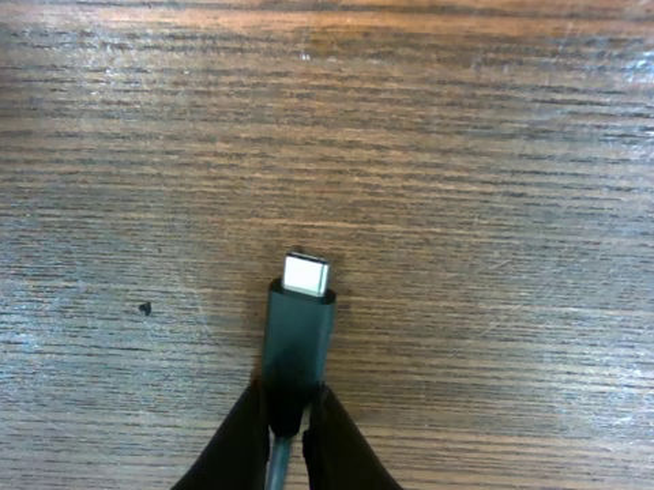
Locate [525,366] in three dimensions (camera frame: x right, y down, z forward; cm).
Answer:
(4.0, 2.5, 9.4)

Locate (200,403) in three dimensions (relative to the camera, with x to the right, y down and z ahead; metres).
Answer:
(-0.028, 0.035, 0.095)

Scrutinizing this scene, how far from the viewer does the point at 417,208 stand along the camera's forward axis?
0.263 ft

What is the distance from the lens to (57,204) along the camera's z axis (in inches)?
3.01

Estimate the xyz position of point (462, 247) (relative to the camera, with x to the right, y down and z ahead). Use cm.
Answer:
(2.5, 0.0, 8.3)

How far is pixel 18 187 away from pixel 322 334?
62 mm

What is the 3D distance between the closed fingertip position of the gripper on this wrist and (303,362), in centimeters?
1.5

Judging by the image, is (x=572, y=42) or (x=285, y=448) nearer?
(x=572, y=42)

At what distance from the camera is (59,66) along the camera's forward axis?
68 mm

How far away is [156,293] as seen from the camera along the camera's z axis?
0.084 meters

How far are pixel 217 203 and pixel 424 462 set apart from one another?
7.5cm

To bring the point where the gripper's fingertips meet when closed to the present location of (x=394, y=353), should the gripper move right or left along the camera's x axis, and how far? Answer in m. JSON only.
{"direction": "right", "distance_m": 0.022}

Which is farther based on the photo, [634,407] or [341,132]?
[634,407]

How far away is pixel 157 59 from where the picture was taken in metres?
0.068

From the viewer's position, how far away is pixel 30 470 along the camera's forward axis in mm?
101

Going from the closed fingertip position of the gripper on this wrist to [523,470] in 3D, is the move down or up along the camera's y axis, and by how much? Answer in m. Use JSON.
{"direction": "down", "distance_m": 0.017}

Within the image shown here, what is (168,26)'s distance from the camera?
6.7 centimetres

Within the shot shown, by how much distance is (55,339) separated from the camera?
8.7 cm

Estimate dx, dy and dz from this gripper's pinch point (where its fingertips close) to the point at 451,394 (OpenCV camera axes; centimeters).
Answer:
(3.5, -0.3, 0.2)

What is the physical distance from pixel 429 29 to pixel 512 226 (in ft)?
0.122

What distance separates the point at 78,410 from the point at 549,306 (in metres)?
0.102

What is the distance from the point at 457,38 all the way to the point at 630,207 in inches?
1.71

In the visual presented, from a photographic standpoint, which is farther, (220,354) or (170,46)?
(220,354)

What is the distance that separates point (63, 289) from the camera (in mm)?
83

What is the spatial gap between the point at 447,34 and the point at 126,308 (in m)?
0.076
